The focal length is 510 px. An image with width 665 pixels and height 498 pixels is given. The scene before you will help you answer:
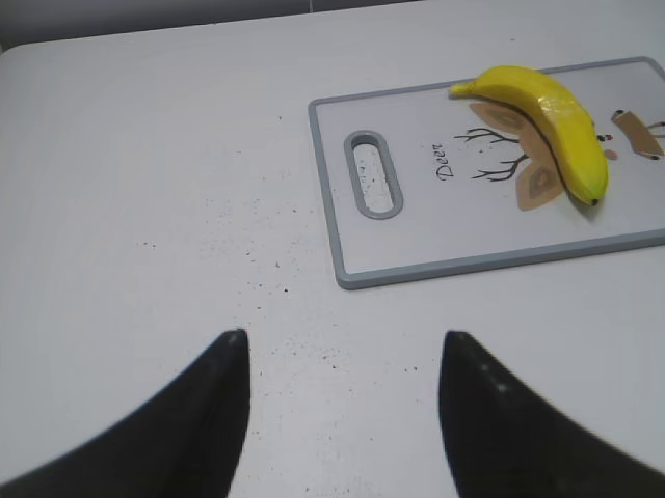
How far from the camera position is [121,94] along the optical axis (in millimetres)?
554

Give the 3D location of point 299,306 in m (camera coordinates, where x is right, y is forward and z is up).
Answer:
(-0.028, 0.383, -0.055)

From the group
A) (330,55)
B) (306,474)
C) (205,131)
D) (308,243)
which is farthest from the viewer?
(330,55)

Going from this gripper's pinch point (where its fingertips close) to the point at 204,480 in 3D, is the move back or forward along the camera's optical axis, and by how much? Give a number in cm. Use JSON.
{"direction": "back", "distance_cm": 3.4}

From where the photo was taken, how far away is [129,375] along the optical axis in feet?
1.171

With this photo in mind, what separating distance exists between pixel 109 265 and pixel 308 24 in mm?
378

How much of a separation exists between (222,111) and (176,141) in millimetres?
59

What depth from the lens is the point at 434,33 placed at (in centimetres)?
59.6

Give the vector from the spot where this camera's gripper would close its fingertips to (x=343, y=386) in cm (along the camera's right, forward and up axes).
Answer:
(0.2, 22.4, -7.1)

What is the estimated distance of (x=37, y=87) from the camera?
0.570 metres

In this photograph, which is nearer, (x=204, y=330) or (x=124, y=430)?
(x=124, y=430)

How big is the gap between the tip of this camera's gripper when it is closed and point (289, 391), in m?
0.238

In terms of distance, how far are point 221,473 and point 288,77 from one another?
1.677 ft

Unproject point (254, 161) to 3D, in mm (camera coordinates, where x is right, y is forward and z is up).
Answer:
(-78, 482, 69)

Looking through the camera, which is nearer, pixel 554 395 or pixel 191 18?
pixel 554 395

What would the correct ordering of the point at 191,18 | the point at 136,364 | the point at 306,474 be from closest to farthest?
1. the point at 306,474
2. the point at 136,364
3. the point at 191,18

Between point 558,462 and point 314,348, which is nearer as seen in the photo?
point 558,462

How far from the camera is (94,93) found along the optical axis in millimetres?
558

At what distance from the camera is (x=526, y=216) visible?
1.382ft

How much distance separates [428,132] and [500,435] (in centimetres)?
43.3

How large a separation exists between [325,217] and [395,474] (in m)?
0.207

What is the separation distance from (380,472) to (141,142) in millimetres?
375

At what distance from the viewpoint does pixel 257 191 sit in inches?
18.01

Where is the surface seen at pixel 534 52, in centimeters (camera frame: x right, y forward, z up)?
(21.6, 56.3, 19.9)

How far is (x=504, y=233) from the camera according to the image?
41.1cm

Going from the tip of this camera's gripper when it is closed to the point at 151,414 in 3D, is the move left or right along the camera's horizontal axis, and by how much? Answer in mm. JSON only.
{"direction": "left", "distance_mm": 32}

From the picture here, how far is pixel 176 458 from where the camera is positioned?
71 millimetres
